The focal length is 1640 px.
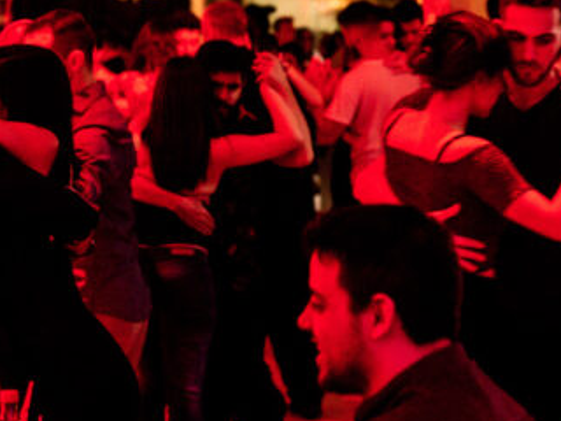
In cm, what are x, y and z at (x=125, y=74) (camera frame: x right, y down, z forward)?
(-78, -68, 829)

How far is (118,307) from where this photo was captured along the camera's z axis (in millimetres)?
5229

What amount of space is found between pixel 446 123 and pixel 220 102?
1719 mm

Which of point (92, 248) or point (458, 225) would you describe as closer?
point (458, 225)

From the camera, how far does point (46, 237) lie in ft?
12.6

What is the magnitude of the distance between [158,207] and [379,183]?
4.19 feet

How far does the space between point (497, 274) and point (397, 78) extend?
348 centimetres

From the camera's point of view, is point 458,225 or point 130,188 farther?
point 130,188

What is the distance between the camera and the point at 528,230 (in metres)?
3.80

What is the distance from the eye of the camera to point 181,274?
529 centimetres

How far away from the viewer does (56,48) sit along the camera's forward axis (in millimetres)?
5460

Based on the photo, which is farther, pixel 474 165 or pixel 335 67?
pixel 335 67

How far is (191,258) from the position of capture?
5.31m

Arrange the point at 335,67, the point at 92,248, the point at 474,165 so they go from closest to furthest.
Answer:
the point at 474,165 → the point at 92,248 → the point at 335,67

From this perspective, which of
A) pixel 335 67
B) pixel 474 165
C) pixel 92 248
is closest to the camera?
pixel 474 165

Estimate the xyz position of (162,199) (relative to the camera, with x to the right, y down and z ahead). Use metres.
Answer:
(-0.38, -0.04, 5.27)

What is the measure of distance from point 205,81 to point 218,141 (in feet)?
0.70

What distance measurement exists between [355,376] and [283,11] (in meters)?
10.9

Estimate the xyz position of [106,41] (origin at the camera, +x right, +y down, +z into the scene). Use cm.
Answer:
(-92, -89, 869)

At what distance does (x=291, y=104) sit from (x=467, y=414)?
11.8ft

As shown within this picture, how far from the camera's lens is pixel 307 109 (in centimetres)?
844

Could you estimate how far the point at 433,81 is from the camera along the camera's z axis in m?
3.84

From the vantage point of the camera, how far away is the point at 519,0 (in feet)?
12.7
